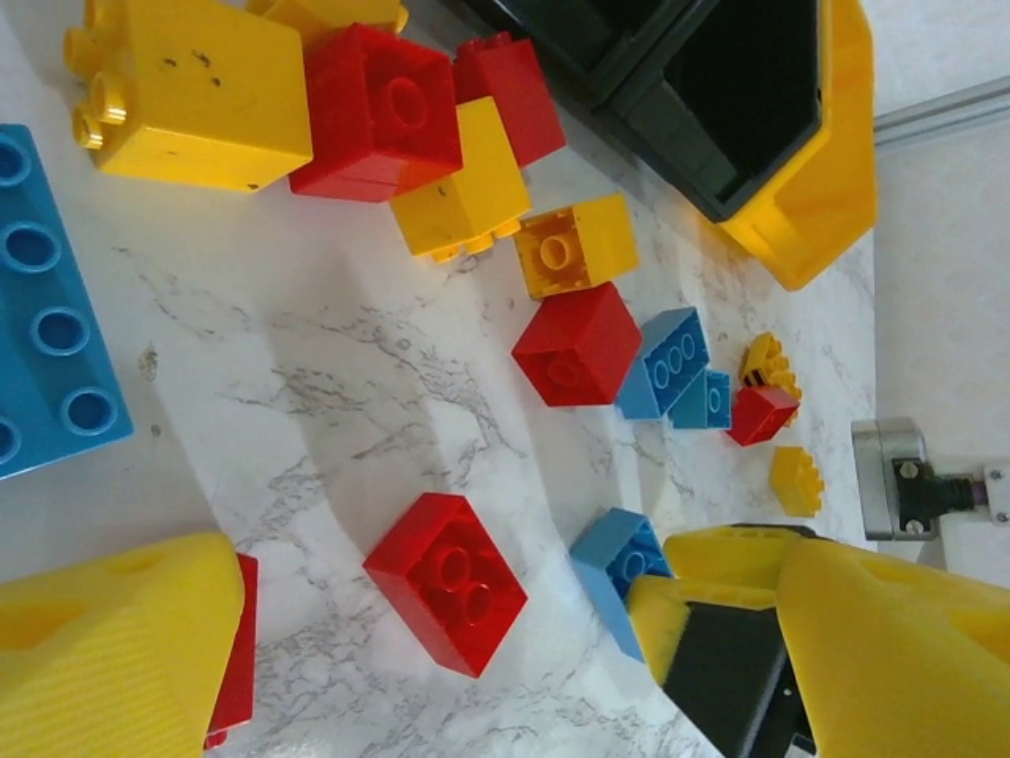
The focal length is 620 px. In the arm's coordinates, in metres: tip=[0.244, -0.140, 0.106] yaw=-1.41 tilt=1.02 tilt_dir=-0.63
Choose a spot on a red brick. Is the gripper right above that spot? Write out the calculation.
Red brick: pixel (447, 581)
Where the gripper would land: (226, 518)
Gap right in the image ~ 0.059 m
Gap up in the image ~ -0.021 m
Image right, in the arm's axes = (cos(yaw), sin(yaw)) = (cos(-1.41), sin(-1.41)) = (0.160, -0.987)
Image up, in the arm's axes = (-sin(yaw), cos(yaw)) = (0.987, 0.160)
Move = gap right * image right + gap up * image up = 0.059 * (0.160, -0.987) + (-0.021) * (0.987, 0.160) = (-0.011, -0.062) m
Target = tip + move = (0.244, -0.140) + (-0.011, -0.062) = (0.233, -0.202) m
Distance to move = sqrt((-0.011)**2 + (-0.062)**2) = 0.063 m
Lined up (within 0.02 m)? 0.063 >= 0.02, so no
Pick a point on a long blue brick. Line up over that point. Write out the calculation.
Long blue brick: pixel (48, 316)
Where the gripper would land: (226, 518)
Gap right in the image ~ -0.047 m
Gap up in the image ~ 0.043 m
Image right, in the arm's axes = (cos(yaw), sin(yaw)) = (cos(-1.41), sin(-1.41)) = (0.160, -0.987)
Image up, in the arm's axes = (-sin(yaw), cos(yaw)) = (0.987, 0.160)
Move = gap right * image right + gap up * image up = -0.047 * (0.160, -0.987) + 0.043 * (0.987, 0.160) = (0.035, 0.053) m
Target = tip + move = (0.244, -0.140) + (0.035, 0.053) = (0.279, -0.087) m
Distance to move = sqrt(0.035**2 + 0.053**2) = 0.064 m
Lined up before the move (within 0.02 m)? 0.064 >= 0.02, so no
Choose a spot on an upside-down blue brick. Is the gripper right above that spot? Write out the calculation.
Upside-down blue brick: pixel (619, 566)
Where the gripper would land: (226, 518)
Gap right in the image ~ 0.159 m
Gap up in the image ~ -0.028 m
Image right, in the arm's axes = (cos(yaw), sin(yaw)) = (cos(-1.41), sin(-1.41)) = (0.160, -0.987)
Image up, in the arm's axes = (-sin(yaw), cos(yaw)) = (0.987, 0.160)
Move = gap right * image right + gap up * image up = 0.159 * (0.160, -0.987) + (-0.028) * (0.987, 0.160) = (-0.002, -0.161) m
Target = tip + move = (0.244, -0.140) + (-0.002, -0.161) = (0.242, -0.301) m
Distance to move = sqrt((-0.002)**2 + (-0.161)**2) = 0.161 m
Lined up (within 0.02 m)? 0.161 >= 0.02, so no
